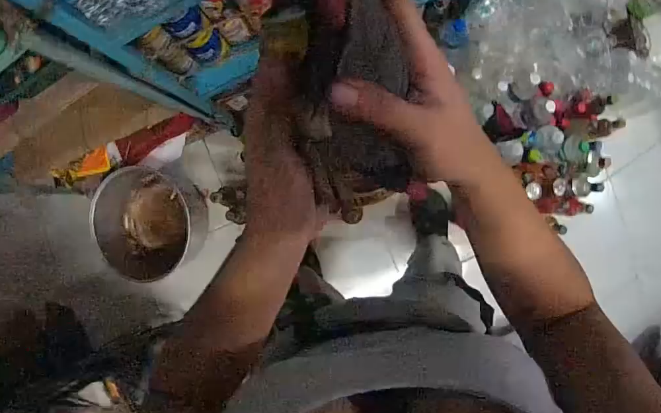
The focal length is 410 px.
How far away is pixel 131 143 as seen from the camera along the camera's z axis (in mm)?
1153

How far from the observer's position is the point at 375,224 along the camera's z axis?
1.143 m

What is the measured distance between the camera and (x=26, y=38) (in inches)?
14.83

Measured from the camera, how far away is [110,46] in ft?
1.604

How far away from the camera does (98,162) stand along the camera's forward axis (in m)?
1.099

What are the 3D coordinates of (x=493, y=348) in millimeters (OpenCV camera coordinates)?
(106, 96, 242)

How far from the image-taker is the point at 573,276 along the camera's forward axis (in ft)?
0.842

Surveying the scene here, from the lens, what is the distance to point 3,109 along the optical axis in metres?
0.599

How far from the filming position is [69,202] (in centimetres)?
109.5

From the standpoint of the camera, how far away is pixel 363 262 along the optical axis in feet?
3.945
